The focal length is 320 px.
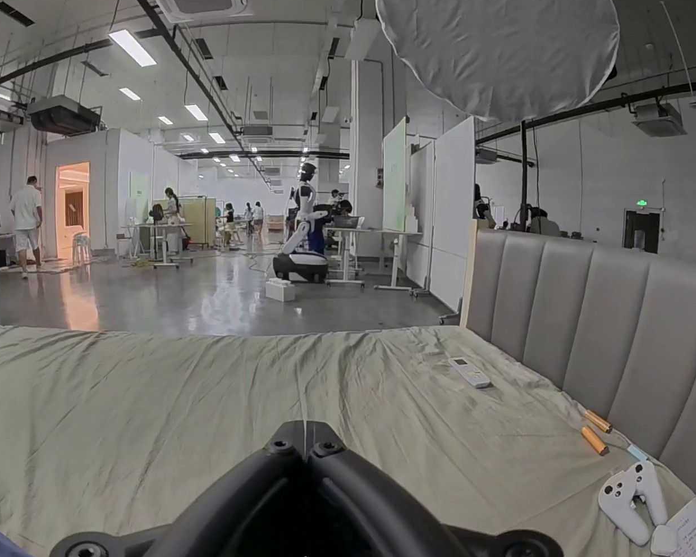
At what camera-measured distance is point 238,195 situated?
658.0 centimetres

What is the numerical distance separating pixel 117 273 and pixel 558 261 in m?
5.439

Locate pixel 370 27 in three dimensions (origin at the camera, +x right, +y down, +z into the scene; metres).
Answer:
(0.392, -3.220, 3.289)

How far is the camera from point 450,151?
288.1cm

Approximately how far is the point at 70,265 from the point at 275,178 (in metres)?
4.669

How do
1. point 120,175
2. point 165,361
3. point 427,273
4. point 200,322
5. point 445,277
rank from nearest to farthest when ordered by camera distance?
point 165,361 → point 200,322 → point 445,277 → point 427,273 → point 120,175

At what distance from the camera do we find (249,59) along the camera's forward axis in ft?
18.488

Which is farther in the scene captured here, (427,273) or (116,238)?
(116,238)

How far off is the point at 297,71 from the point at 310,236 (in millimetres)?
4569

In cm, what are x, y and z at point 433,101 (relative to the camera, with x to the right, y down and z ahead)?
(197.3, -386.0, 623.5)

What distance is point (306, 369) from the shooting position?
2.446ft

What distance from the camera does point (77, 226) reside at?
523.3cm

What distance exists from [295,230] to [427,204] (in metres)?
1.666

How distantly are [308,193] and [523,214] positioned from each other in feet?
9.864

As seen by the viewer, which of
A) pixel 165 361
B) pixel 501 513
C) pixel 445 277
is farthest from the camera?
pixel 445 277

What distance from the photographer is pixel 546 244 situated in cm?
72.2

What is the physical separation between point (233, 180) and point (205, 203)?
832 mm

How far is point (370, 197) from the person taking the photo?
5734 mm

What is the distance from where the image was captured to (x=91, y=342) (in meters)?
0.735

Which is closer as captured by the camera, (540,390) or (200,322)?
(540,390)

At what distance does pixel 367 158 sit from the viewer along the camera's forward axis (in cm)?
566.9

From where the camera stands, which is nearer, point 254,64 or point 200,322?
point 200,322

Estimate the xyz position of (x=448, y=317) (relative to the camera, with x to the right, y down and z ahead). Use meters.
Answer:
(0.889, 0.336, 2.726)
